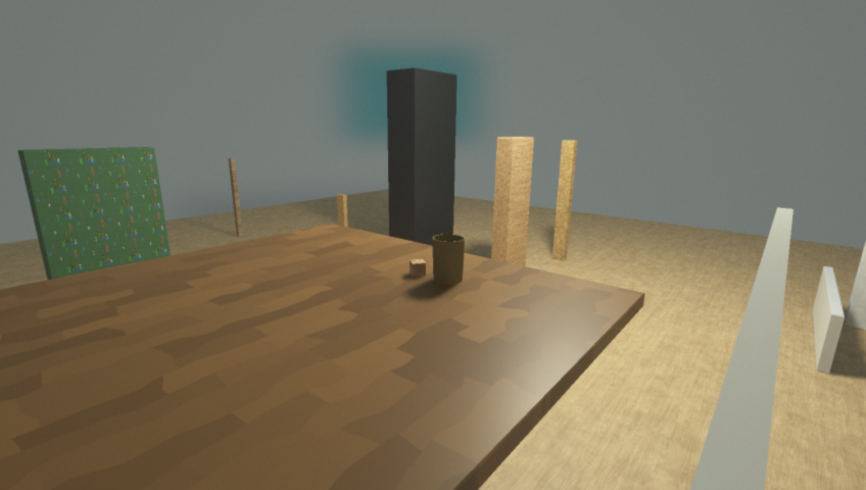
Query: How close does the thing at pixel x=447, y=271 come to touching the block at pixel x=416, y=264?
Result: approx. 21 millimeters
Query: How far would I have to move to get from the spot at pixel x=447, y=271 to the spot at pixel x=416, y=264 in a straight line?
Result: approx. 82 millimeters
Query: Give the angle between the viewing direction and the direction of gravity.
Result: approx. 75°
